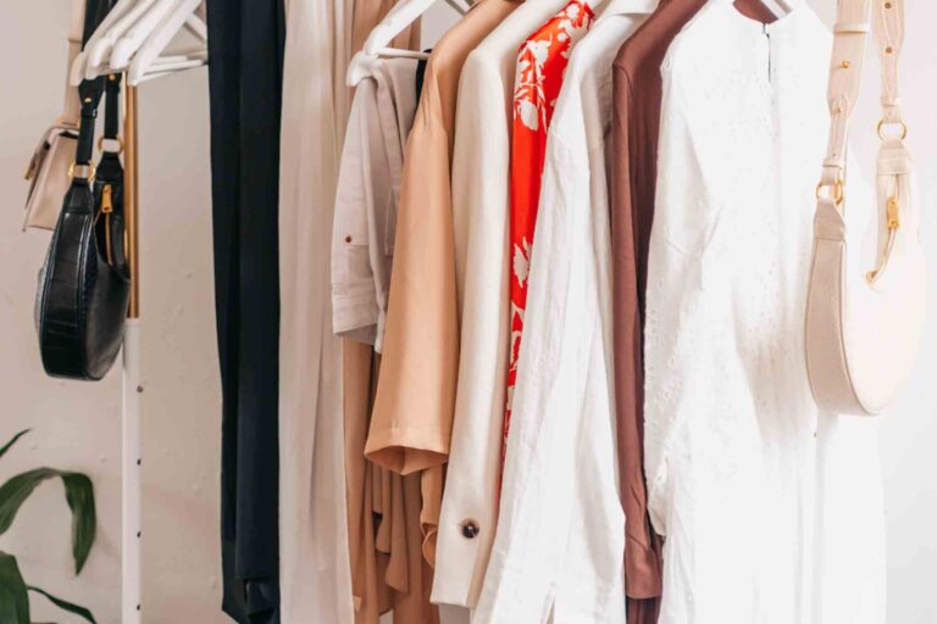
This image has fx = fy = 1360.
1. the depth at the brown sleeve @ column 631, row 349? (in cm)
approx. 142.3 cm
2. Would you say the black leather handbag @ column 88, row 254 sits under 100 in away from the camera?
yes
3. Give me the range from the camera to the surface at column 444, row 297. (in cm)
approx. 145.5 cm
